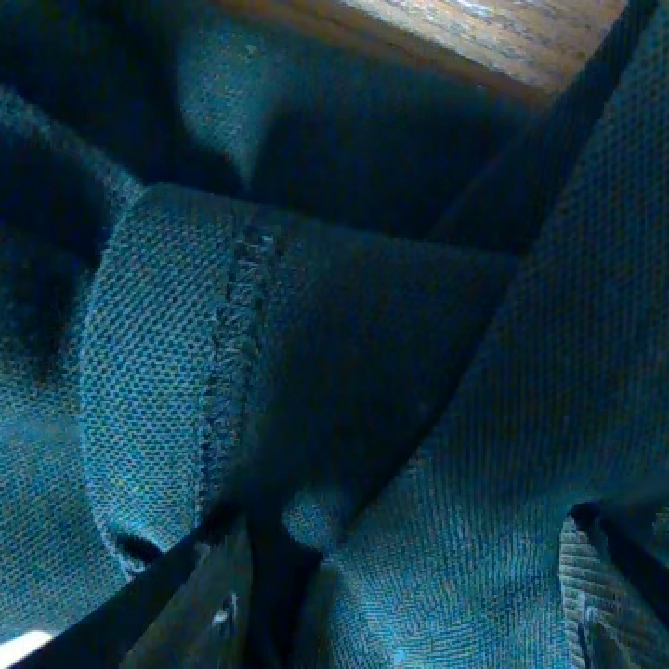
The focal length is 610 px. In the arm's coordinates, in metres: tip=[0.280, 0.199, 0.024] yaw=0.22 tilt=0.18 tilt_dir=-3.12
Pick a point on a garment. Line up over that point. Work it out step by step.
Garment: at (240, 272)
Where the gripper would land: (400, 552)
Gap right in the picture: about -0.025 m
Gap up in the picture: about 0.044 m
Picture right, in the arm's axes = (cos(yaw), sin(yaw)) = (cos(0.22), sin(0.22)) = (0.976, 0.218)
Picture up, in the arm's axes = (-sin(yaw), cos(yaw)) = (-0.218, 0.976)
Move = gap right * picture right + gap up * picture up = -0.025 * (0.976, 0.218) + 0.044 * (-0.218, 0.976) = (-0.034, 0.037) m
Target = tip + move = (0.280, 0.199) + (-0.034, 0.037) = (0.246, 0.236) m
Distance to move = sqrt((-0.034)^2 + 0.037^2) = 0.050 m
Already lined up (within 0.02 m)? 0.050 >= 0.02, so no
